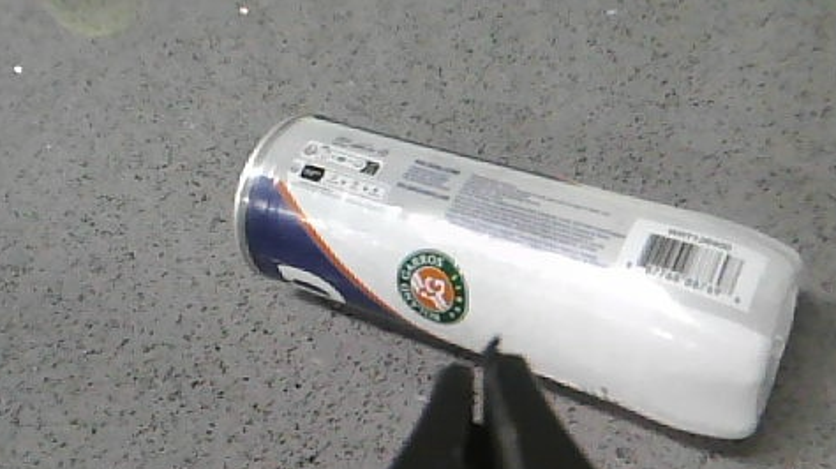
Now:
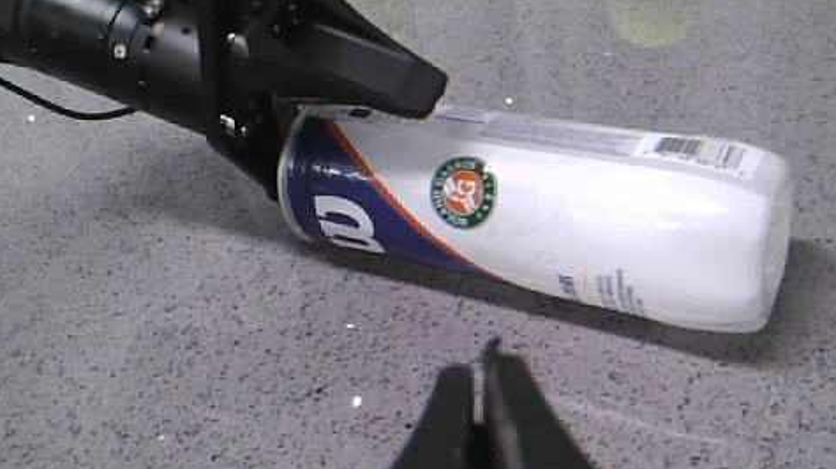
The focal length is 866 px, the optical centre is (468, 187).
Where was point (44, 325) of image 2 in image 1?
[18, 364]
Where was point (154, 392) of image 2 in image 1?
[138, 454]
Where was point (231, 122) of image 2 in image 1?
moved
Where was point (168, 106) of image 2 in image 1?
moved
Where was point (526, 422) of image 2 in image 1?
on the gripper
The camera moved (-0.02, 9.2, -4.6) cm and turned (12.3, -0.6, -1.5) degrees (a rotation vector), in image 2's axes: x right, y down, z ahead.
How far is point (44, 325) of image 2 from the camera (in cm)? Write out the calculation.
Match in image 1: (18, 364)
Lens distortion: small
With the camera's turn undone = (18, 364) rotated by (-12.3, 0.6, 1.5) degrees = (-8, 555)
Parallax in y = 555 - 325 = 230 px
Pixels from centre = 555 - 187 = 368 px
Depth = (focal length · move down - pixels from centre · move ahead) / parallax = (866 · 9.2 - 368 · (-4.6)) / 230 = (7967.2 - (-1692.8)) / 230 = 9660 / 230 = 42.0 cm
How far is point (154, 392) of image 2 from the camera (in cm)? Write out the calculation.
Match in image 1: (138, 454)
Lens distortion: small
With the camera's turn undone = (138, 454) rotated by (-12.3, 0.6, 1.5) degrees = (107, 664)
Parallax in y = 664 - 392 = 272 px
Pixels from centre = 664 - 187 = 477 px
Depth = (focal length · move down - pixels from centre · move ahead) / parallax = (866 · 9.2 - 477 · (-4.6)) / 272 = (7967.2 - (-2194.2)) / 272 = 10161.4 / 272 = 37.4 cm
